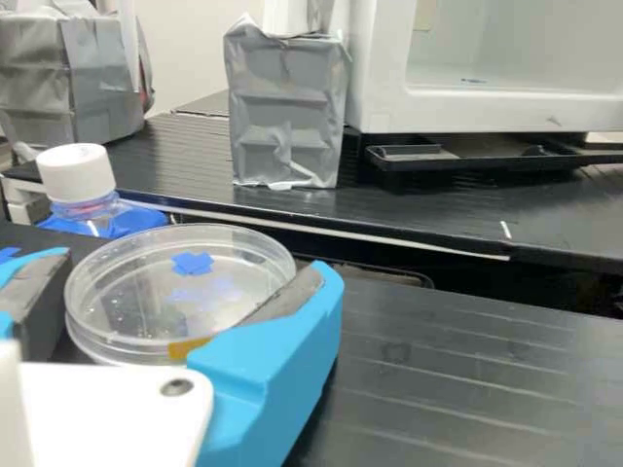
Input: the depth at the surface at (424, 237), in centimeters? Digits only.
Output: 29
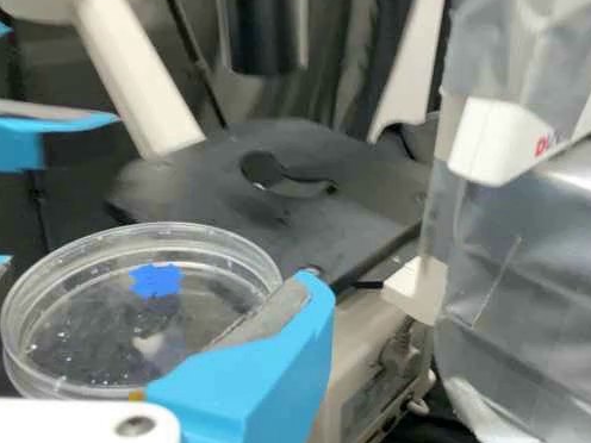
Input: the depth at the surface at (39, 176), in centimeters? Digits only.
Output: 93
